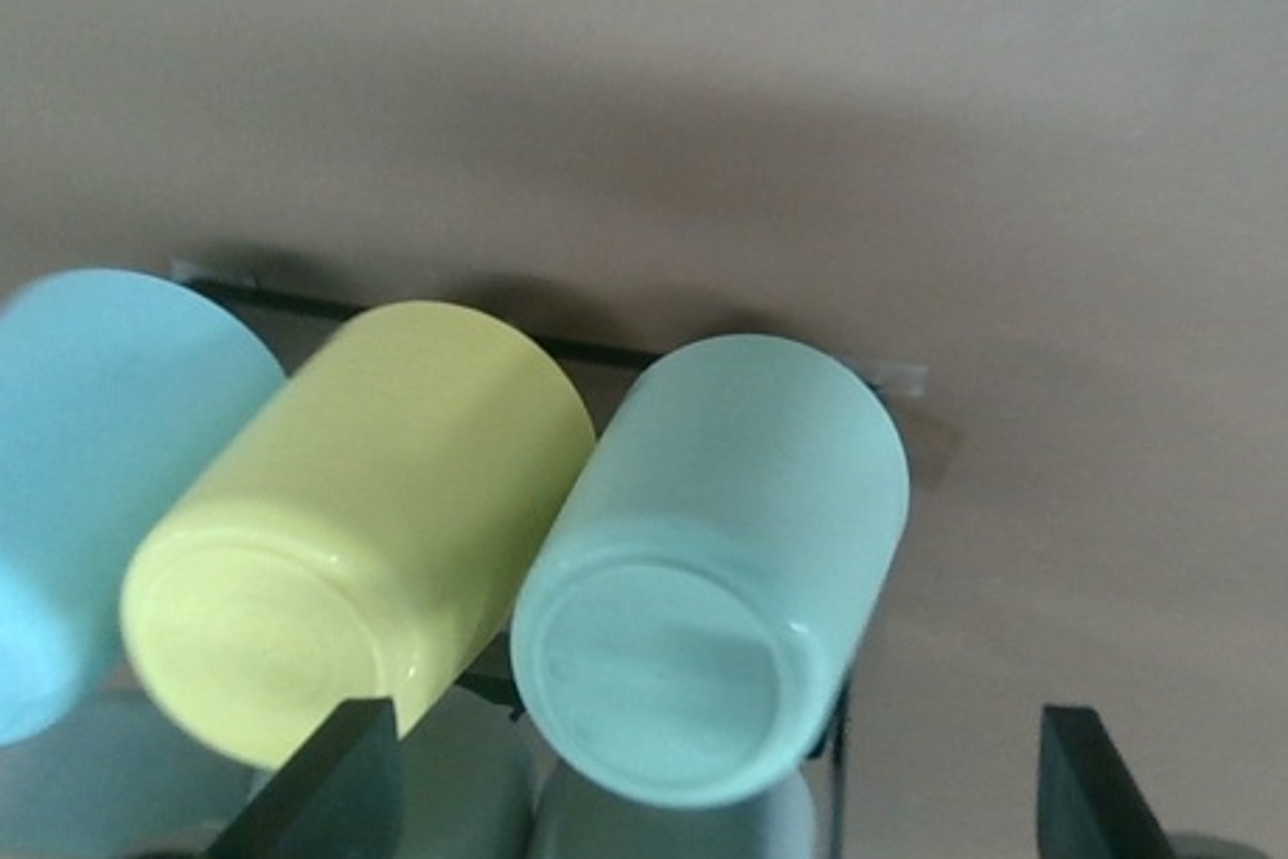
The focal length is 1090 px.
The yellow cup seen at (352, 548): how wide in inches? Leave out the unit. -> 2.5
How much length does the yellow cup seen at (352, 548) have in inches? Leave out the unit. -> 3.9
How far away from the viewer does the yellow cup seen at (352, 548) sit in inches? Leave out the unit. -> 7.4
